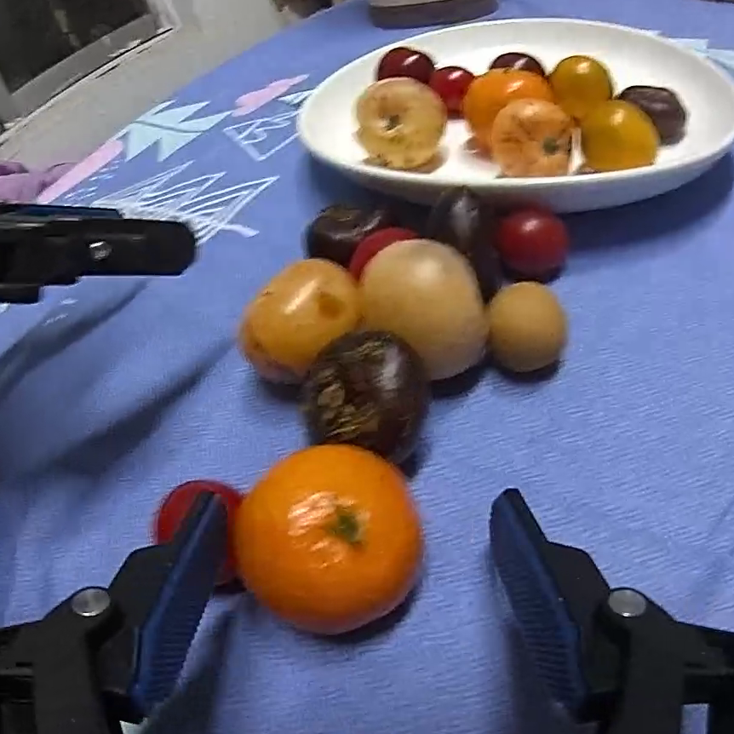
[request] vertically in the picture, does the bright orange @ column 329, row 530 go down or up to reach the small red tomato @ column 532, row 237? Answer in JSON.
[reply] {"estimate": "up"}
[request] The bright orange @ column 329, row 530 is fixed. To meet it, should the small red tomato @ column 532, row 237 go farther from the camera or closer to the camera? Reply with one of those two words. Answer in JSON.
[reply] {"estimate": "closer"}
[request] Which horizontal direction in the frame leads the bright orange @ column 329, row 530 to the small red tomato @ column 532, row 237? Answer in JSON.
[reply] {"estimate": "right"}
[request] is the bright orange @ column 329, row 530 more than 20 millimeters across
Answer in JSON.
[reply] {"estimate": true}
